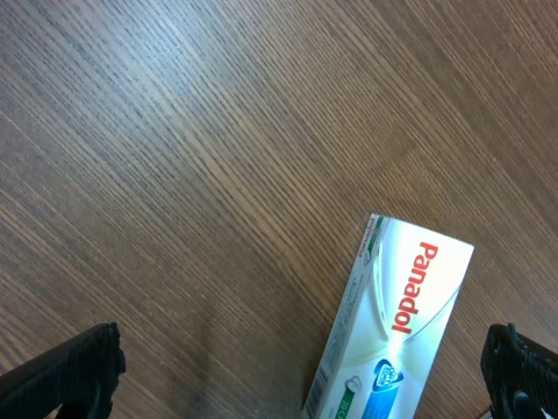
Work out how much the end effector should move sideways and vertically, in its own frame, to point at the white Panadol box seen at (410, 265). Go 5.4 centimeters to the right and 3.6 centimeters down.
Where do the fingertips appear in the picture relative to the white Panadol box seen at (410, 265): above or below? The fingertips appear below the white Panadol box seen at (410, 265) in the picture.
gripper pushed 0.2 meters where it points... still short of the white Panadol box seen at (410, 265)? No.
